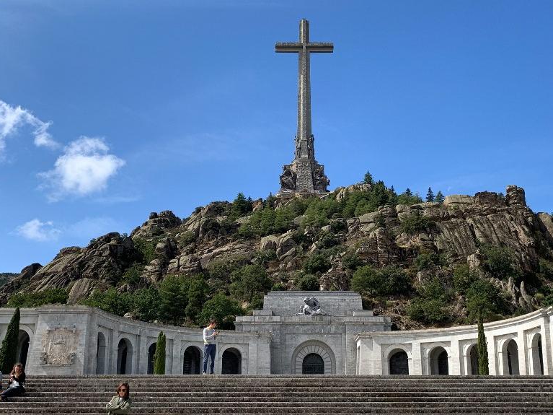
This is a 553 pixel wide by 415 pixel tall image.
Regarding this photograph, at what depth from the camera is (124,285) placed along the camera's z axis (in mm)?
77421

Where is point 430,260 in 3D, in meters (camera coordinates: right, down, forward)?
(17.31, 6.03, 74.61)

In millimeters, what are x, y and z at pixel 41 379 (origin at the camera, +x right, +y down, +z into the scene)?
(-8777, 6422, 25403)

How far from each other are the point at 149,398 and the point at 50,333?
14.7 m

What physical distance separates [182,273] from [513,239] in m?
39.4

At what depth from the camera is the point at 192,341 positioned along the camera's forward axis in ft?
147

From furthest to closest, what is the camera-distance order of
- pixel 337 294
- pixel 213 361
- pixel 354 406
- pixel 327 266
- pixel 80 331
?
pixel 327 266
pixel 337 294
pixel 80 331
pixel 213 361
pixel 354 406

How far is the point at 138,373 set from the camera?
41768 mm

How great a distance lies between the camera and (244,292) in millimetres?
69406

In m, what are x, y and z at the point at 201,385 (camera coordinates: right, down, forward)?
(-2.70, 6.44, 24.29)

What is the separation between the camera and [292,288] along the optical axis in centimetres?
7131

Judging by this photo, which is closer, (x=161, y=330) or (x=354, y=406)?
(x=354, y=406)

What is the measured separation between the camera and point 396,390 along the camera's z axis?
2377 centimetres

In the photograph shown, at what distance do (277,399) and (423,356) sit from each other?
2350 cm

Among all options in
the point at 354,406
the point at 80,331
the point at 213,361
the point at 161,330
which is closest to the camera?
the point at 354,406

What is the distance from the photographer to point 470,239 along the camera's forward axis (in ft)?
258

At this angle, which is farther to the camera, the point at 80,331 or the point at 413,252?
the point at 413,252

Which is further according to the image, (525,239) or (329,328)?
(525,239)

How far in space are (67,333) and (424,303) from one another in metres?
38.5

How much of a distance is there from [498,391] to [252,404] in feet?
28.9

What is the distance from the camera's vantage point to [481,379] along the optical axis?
81.8ft

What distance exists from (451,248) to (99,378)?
2317 inches

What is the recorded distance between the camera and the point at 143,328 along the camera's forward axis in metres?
42.5
